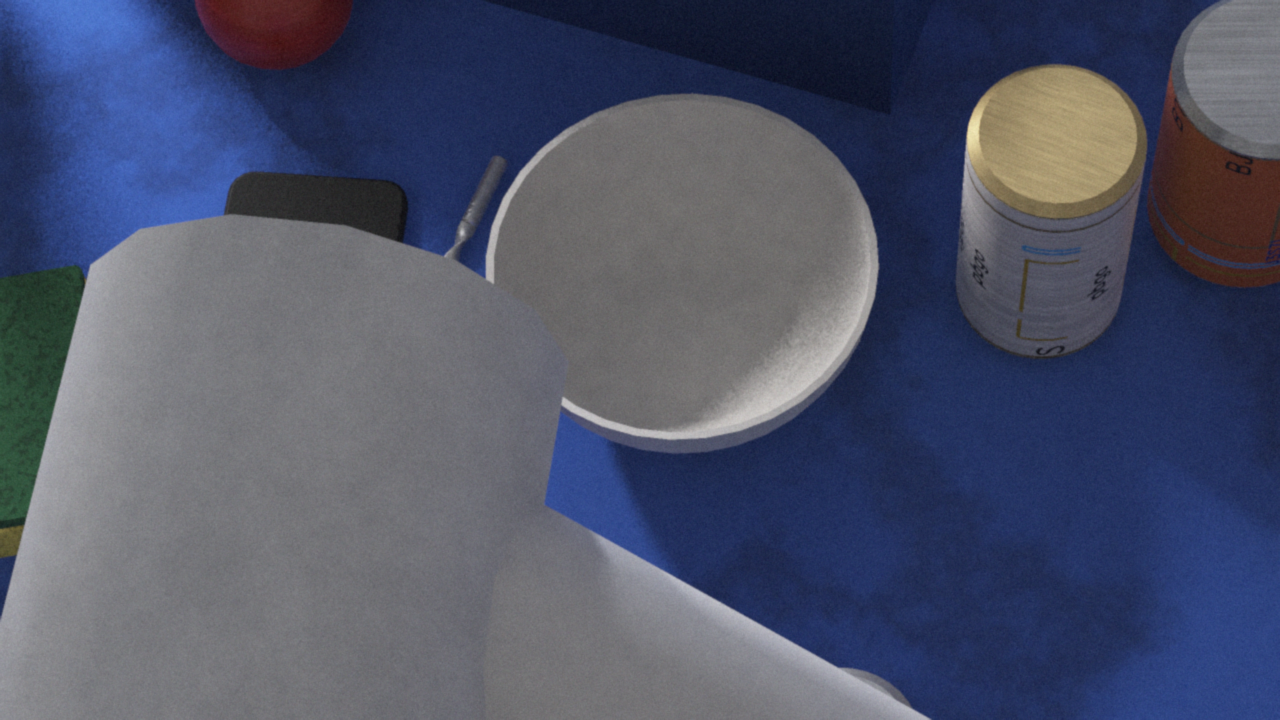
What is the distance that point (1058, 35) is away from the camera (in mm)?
1313

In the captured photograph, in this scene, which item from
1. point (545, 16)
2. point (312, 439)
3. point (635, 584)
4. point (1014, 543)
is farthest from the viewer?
point (545, 16)

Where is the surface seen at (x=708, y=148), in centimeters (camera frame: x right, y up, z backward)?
(2.7, 8.5, -125.5)

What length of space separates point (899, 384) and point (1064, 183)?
0.137m

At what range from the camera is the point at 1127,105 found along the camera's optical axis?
1.155 m

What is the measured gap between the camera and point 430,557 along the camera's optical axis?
0.617 m

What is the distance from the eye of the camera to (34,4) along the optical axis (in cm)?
134.8

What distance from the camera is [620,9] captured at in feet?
4.273

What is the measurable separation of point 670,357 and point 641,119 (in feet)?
0.313

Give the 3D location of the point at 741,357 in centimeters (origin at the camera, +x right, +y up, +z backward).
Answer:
(4.1, 0.1, -124.8)

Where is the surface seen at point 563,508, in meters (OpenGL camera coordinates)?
(-0.030, -0.058, -1.227)

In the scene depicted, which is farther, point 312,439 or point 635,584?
point 635,584

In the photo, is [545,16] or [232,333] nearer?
[232,333]

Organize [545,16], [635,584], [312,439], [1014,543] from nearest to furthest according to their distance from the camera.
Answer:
[312,439], [635,584], [1014,543], [545,16]

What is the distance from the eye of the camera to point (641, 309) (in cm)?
126.1

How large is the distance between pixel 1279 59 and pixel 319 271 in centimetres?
63.2

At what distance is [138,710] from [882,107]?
2.477ft

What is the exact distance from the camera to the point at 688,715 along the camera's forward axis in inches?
25.22

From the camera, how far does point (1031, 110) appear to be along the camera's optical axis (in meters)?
1.156

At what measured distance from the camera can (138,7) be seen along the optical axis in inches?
52.92

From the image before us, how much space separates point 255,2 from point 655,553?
281 mm

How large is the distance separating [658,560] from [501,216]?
147 millimetres
